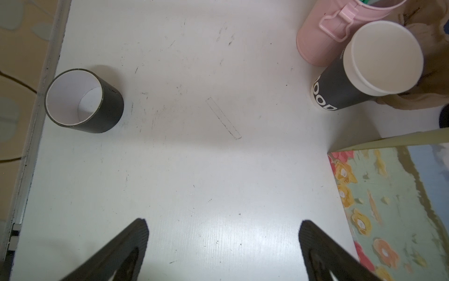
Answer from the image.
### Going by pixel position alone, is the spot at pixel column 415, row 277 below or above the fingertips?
below

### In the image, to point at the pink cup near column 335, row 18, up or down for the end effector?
up

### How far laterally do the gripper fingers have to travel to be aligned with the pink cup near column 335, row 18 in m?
0.160 metres to the right

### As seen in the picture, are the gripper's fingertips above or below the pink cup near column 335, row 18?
below

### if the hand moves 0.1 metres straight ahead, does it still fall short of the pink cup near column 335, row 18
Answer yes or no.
yes

